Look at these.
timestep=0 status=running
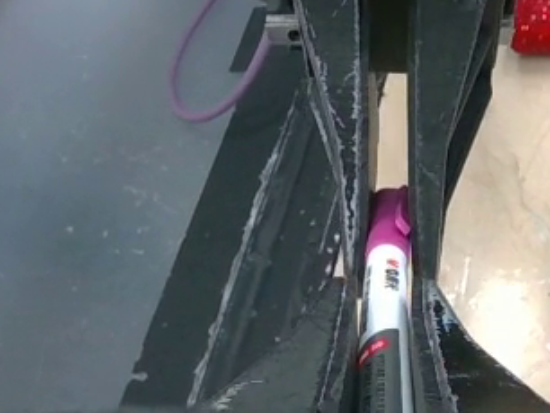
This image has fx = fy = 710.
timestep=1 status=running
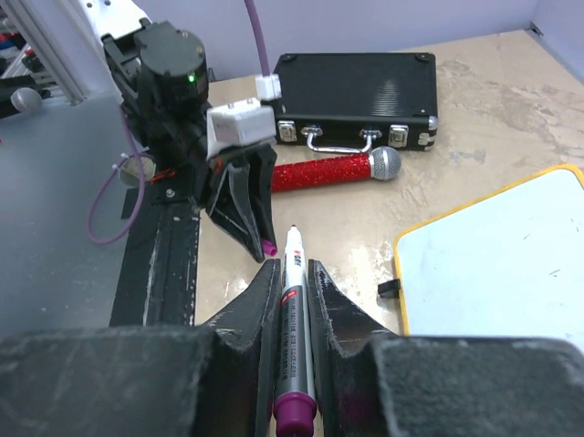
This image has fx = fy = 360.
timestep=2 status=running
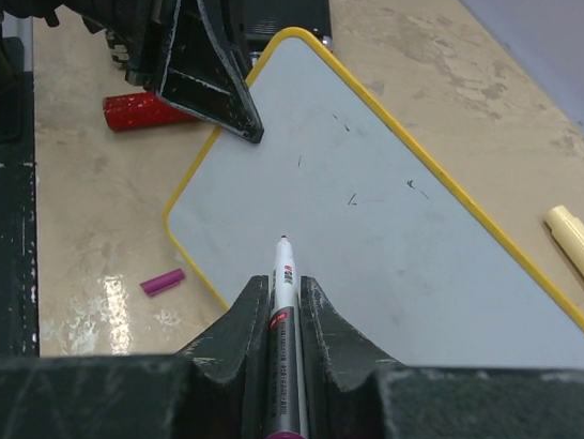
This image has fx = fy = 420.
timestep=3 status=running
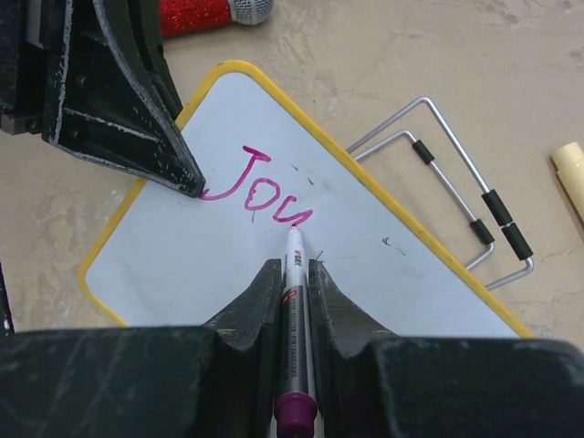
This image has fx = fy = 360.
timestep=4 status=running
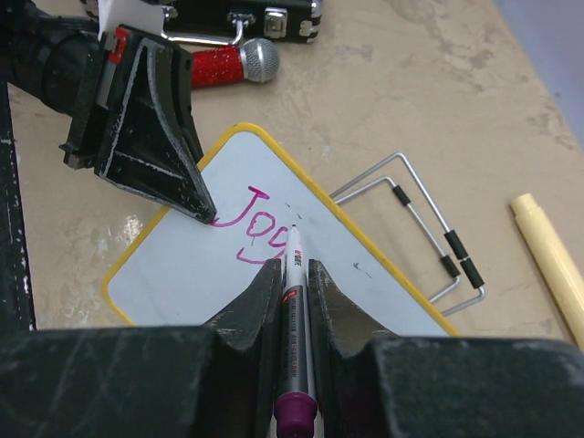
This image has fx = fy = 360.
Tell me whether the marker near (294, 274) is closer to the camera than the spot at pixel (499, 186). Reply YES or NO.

YES

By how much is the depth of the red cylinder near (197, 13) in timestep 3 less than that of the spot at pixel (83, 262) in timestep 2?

0.063 metres

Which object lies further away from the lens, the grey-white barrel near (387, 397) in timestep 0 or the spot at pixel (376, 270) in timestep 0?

The spot at pixel (376, 270) in timestep 0

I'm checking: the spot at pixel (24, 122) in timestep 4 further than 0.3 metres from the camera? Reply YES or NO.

YES

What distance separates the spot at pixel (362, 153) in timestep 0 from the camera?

0.180 metres

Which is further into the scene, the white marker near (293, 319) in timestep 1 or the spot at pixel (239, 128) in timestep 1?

The spot at pixel (239, 128) in timestep 1

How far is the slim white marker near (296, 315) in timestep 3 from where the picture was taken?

0.112 metres

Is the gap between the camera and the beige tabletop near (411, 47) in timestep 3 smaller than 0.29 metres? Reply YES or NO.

NO

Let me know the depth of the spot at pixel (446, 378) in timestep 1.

0.031 metres

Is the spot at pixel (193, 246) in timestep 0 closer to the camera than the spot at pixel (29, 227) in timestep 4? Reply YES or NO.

NO

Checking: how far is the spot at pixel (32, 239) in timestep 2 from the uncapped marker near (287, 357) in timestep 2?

0.415 metres

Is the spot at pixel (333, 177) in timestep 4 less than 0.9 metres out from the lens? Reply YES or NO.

YES

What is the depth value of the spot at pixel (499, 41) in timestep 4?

0.541 metres

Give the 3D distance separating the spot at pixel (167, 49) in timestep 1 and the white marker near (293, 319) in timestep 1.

0.304 metres

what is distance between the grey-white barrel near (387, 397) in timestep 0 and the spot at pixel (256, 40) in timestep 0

0.472 metres

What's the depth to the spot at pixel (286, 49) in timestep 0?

0.537 metres

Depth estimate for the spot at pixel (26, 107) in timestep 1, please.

0.770 metres

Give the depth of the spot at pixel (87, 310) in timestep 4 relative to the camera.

0.356 metres

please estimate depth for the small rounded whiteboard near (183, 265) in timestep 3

0.229 metres

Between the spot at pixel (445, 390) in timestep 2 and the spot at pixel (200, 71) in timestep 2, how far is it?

0.302 metres

